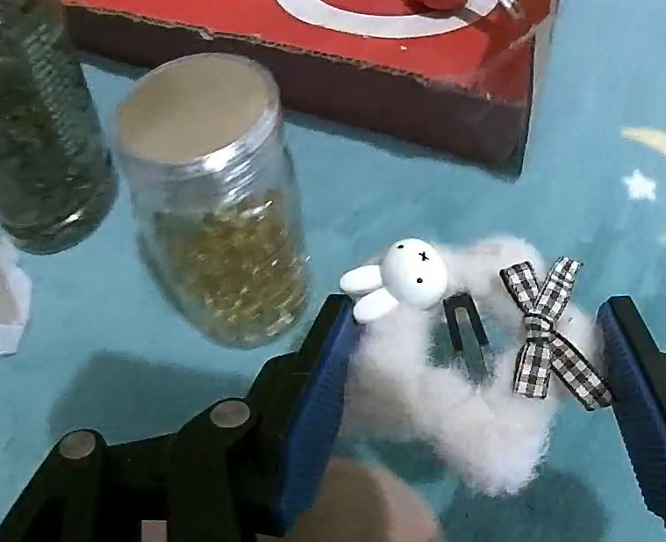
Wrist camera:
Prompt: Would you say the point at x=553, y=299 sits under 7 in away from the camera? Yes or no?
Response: Yes.

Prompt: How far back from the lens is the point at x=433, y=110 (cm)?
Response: 17.9 cm.

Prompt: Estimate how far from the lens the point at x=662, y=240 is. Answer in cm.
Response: 17.7 cm.

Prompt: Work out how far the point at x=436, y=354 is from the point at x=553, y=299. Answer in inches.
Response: 1.0 in.

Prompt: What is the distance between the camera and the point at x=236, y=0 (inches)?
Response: 10.4 in.

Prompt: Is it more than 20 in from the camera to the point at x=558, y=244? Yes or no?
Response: No.

